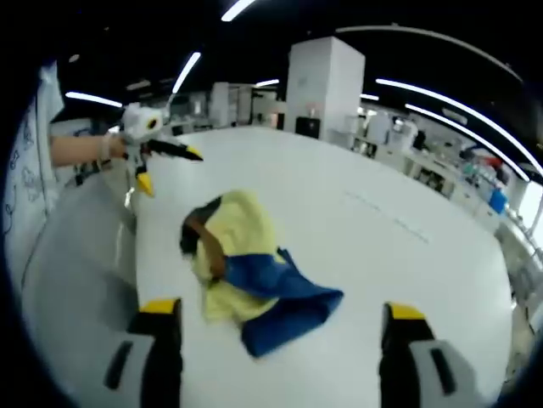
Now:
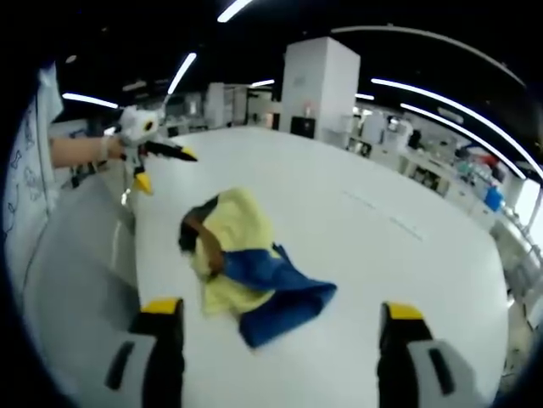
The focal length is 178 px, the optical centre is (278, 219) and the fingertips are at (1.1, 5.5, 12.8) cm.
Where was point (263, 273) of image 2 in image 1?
[267, 279]
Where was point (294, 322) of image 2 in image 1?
[300, 330]
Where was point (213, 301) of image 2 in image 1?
[214, 307]
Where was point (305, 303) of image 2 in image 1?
[311, 311]
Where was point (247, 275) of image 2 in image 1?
[249, 282]
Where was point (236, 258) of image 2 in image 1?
[238, 264]
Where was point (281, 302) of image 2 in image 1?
[285, 309]
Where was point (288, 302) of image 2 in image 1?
[292, 309]
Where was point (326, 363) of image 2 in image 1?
[331, 372]
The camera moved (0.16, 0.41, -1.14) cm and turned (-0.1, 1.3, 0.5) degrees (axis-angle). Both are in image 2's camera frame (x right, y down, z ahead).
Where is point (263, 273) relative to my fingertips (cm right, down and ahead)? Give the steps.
In image 1: (267, 279)
Lens distortion: small
Corrected for the turn = (267, 279) rotated by (0.1, -1.3, -0.5) degrees = (263, 279)
Disparity in y = 279 - 273 = 6 px, too small to triangulate
Depth by eye ≈ 20.0 cm
Right of the camera ≈ -1.8 cm
Down from the camera ≈ 6.3 cm
Offset = (right, down, depth) - fingertips = (-1.8, 6.3, 20.0) - (1.1, 5.5, 12.8) = (-2.9, 0.8, 7.2) cm
Is that point where the fingertips would close? no
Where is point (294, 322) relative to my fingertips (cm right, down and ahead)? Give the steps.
In image 1: (300, 330)
Lens distortion: too large to triangulate
Depth by eye ≈ 19.1 cm
Right of the camera ≈ 1.9 cm
Down from the camera ≈ 12.6 cm
Offset = (right, down, depth) - fingertips = (1.9, 12.6, 19.1) - (1.1, 5.5, 12.8) = (0.8, 7.1, 6.3) cm
Is that point where the fingertips would close? no
